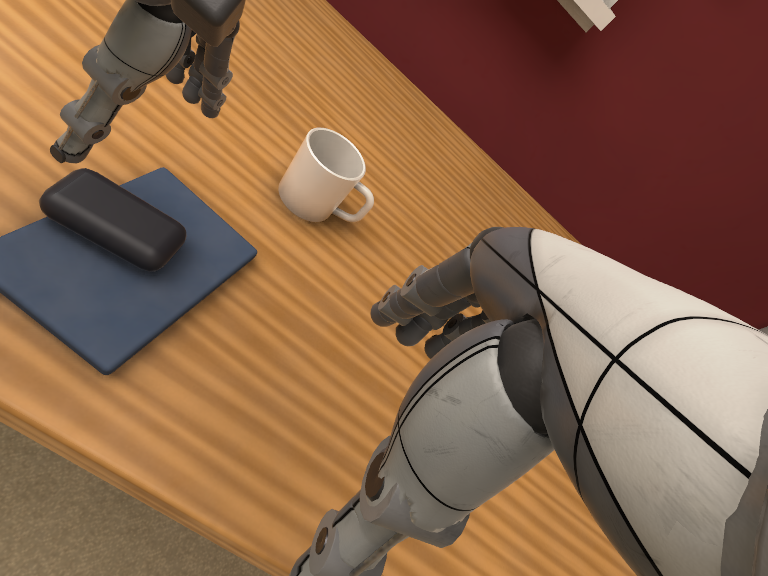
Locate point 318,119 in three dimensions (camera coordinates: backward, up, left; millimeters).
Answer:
(-706, 289, 112)

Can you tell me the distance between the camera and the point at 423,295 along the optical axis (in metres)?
0.173

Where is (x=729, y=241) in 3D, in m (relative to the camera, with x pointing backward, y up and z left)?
(-1.459, 0.165, -1.226)

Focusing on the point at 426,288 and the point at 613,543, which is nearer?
the point at 613,543

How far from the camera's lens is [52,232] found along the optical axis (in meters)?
0.355

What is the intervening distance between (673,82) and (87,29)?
1.452m

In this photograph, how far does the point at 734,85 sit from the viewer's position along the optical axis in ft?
3.889

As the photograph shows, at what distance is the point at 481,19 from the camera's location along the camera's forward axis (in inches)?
50.05

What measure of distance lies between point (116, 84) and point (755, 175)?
1733mm

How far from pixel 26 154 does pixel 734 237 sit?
189.4 cm

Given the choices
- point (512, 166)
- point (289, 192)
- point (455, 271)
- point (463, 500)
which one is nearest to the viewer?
point (463, 500)

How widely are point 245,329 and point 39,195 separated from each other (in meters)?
0.222

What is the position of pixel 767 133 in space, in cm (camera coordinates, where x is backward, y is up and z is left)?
(-123.2, 46.3, -114.9)

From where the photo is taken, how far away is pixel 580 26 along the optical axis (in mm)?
1208

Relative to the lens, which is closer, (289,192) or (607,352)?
(607,352)

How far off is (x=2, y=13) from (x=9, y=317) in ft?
1.218

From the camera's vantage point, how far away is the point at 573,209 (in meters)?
1.558

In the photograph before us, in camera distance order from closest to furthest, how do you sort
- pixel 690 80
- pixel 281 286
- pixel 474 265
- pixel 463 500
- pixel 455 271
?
pixel 463 500 < pixel 474 265 < pixel 455 271 < pixel 281 286 < pixel 690 80

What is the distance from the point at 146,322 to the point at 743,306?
6.632ft

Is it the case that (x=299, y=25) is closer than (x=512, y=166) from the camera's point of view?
Yes

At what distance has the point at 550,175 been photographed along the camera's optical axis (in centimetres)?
150.5

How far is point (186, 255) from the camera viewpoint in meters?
0.418

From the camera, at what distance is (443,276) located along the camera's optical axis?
15.8 cm
